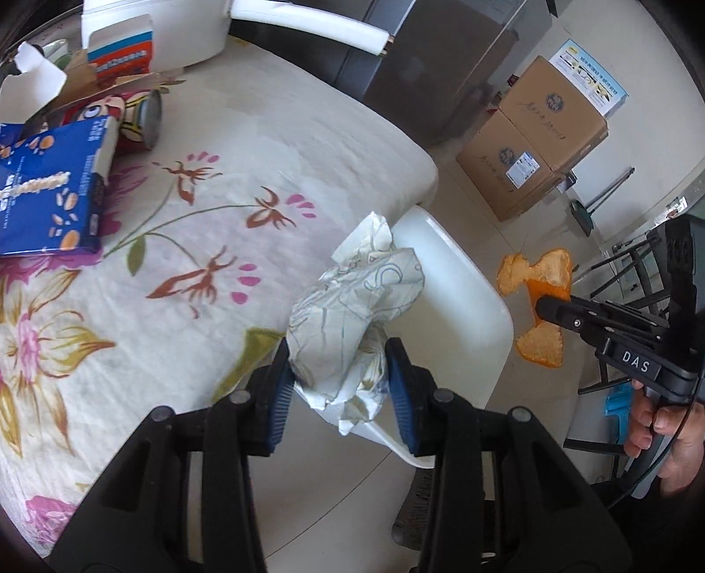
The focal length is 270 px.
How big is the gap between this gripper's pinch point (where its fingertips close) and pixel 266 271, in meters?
0.06

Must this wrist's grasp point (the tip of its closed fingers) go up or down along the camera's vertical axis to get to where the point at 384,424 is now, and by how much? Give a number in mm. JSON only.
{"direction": "down", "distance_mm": 83}

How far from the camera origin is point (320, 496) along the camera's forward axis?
0.35m

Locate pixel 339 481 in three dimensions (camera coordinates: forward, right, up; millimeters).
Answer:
(372, -2, -353)

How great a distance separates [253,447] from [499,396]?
2.364 feet

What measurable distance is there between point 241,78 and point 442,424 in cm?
36.5

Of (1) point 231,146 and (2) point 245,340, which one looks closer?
(2) point 245,340

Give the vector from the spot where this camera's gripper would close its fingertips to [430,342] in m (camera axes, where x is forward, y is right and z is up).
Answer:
(0.249, 0.133, -0.061)

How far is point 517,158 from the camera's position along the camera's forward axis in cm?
74.5

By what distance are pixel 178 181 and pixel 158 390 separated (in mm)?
138

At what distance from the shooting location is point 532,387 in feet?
2.08

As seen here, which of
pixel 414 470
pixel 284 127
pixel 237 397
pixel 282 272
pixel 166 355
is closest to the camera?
pixel 237 397

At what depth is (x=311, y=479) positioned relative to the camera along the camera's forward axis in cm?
35.9

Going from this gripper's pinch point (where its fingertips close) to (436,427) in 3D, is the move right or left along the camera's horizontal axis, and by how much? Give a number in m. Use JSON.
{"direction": "right", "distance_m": 0.029}

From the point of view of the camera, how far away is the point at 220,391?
121 millimetres

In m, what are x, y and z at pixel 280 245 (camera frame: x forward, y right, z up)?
(0.165, -0.037, 0.020)

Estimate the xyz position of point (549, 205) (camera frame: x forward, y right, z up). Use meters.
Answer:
(1.335, 1.357, 0.472)

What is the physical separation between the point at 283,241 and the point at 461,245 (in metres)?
0.69

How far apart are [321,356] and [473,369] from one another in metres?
0.27

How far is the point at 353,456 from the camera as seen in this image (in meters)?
0.40

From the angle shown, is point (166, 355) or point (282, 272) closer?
point (166, 355)

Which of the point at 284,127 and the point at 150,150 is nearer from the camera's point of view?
the point at 150,150

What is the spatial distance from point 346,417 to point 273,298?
0.07 meters

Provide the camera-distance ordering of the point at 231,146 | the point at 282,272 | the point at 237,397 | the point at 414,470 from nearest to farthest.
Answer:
the point at 237,397, the point at 282,272, the point at 231,146, the point at 414,470

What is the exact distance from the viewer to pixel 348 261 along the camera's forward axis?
13.0 centimetres

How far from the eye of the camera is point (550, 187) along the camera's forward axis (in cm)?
77.5

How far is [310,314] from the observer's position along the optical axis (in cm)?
10.6
